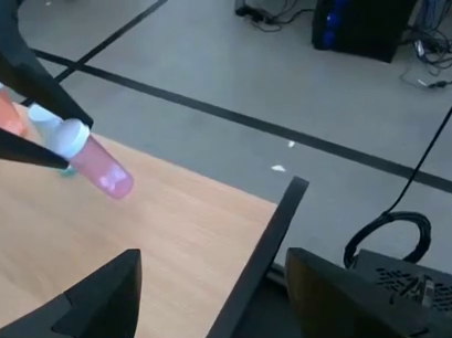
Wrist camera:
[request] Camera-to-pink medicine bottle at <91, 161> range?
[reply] About 9.0 in.
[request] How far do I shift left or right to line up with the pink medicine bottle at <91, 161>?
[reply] I'd say 2.6 in left.
